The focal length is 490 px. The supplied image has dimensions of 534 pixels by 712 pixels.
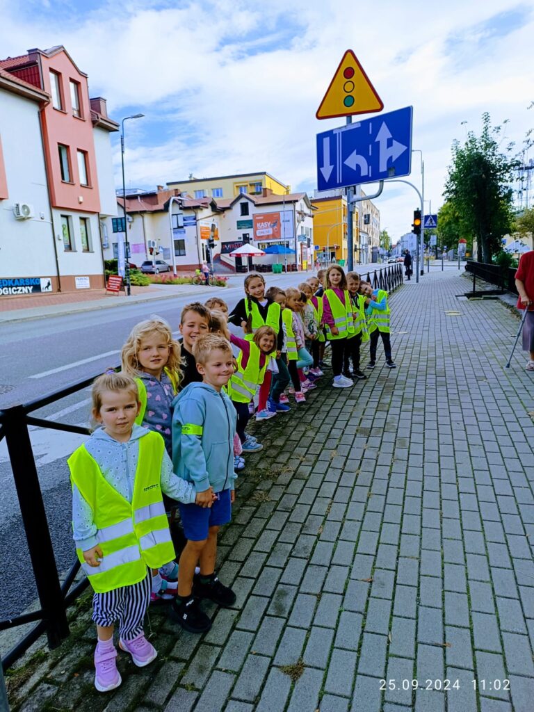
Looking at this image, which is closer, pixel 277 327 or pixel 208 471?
pixel 208 471

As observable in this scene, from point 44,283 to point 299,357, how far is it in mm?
22351

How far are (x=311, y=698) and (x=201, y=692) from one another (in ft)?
1.57

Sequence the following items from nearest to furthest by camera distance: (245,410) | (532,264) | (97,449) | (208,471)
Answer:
(97,449) → (208,471) → (245,410) → (532,264)

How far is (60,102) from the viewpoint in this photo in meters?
26.1

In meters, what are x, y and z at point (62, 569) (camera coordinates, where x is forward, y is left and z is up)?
(3.06, 1.28, -1.34)

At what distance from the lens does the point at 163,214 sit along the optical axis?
60656 millimetres

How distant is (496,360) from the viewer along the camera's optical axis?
8062mm

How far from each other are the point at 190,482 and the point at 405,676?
1.33m

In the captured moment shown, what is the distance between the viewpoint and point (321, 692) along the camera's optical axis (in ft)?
6.91

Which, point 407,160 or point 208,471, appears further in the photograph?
point 407,160

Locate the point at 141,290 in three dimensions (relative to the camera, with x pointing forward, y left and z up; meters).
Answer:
(32.47, 8.36, 4.38)

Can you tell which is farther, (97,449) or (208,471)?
(208,471)

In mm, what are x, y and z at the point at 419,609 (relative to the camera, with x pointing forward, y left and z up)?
(2564, -803, -1333)

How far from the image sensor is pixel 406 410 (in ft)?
19.0

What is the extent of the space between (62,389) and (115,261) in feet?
123

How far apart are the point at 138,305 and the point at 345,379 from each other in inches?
694

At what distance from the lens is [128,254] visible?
97.3ft

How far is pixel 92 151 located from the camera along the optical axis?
28641 millimetres

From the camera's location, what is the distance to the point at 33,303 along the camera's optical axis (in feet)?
70.1

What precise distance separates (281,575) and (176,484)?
0.98 meters

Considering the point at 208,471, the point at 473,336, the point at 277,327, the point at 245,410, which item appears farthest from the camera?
the point at 473,336

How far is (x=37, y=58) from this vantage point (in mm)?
24438
